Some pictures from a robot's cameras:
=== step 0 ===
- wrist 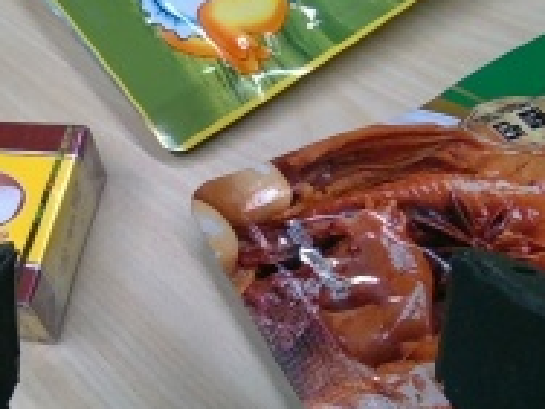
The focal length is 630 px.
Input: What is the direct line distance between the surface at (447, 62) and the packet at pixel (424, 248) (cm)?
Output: Approximately 7.9 centimeters.
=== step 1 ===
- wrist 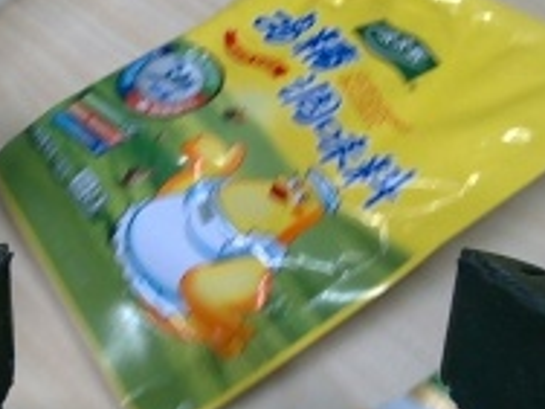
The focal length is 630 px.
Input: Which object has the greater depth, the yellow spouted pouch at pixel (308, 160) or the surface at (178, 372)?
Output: The yellow spouted pouch at pixel (308, 160) is the more distant one.
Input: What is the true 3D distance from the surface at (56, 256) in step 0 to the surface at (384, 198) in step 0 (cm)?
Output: It's about 8.9 centimeters.
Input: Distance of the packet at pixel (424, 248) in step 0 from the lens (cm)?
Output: About 16.7 centimeters from the camera.
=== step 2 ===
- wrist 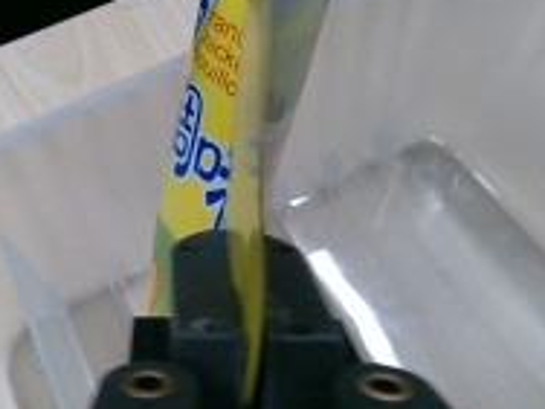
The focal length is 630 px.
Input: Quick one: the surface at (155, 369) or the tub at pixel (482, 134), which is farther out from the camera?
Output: The farther one is the tub at pixel (482, 134).
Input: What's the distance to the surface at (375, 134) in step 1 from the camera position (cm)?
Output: Somewhere near 23.8 centimeters.
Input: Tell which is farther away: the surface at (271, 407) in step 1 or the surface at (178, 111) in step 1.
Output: The surface at (178, 111) in step 1, I'd say.
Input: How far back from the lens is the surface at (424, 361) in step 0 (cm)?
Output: Maybe 15.3 centimeters.
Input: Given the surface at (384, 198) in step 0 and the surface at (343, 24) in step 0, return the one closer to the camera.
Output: The surface at (384, 198) in step 0 is nearer.
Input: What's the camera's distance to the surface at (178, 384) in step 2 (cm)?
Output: About 6.7 centimeters from the camera.
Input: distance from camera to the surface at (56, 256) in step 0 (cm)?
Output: Approximately 16.0 centimeters.
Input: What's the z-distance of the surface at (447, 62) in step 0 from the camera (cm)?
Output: Roughly 21.9 centimeters from the viewpoint.
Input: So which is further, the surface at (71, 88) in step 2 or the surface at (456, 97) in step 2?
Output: The surface at (71, 88) in step 2 is further away.
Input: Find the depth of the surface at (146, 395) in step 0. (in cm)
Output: 15.6 centimeters.
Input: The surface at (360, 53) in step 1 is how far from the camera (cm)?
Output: Somewhere near 25.3 centimeters.
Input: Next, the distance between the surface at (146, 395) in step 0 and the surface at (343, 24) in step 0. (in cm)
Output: It's about 13.1 centimeters.
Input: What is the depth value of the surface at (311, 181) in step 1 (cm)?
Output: 22.5 centimeters.
